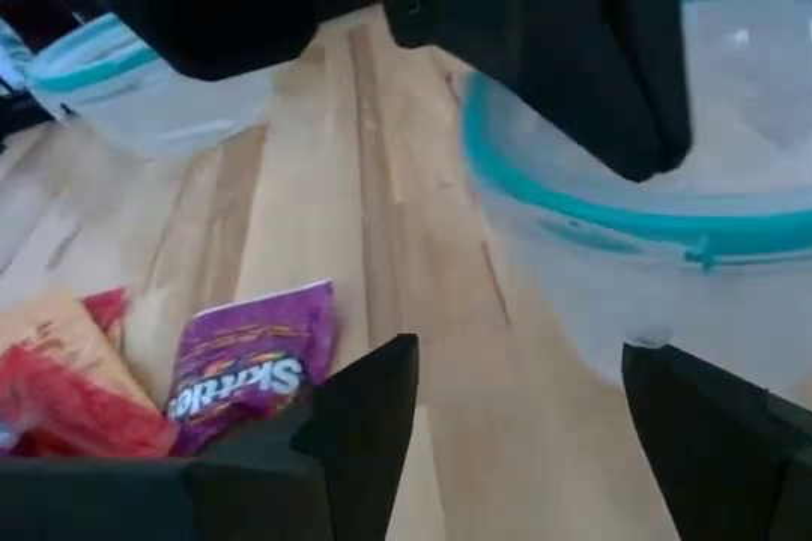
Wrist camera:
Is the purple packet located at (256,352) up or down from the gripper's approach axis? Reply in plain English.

To aim directly at the purple packet located at (256,352), the end effector must shift, in its own frame, down.

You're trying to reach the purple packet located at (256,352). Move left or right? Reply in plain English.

To line up with the purple packet located at (256,352), the gripper must shift left.

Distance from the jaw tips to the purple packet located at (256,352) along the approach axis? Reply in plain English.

The forward distance from the fingertips along the gripper's pointing direction to the purple packet located at (256,352) is 72 millimetres.

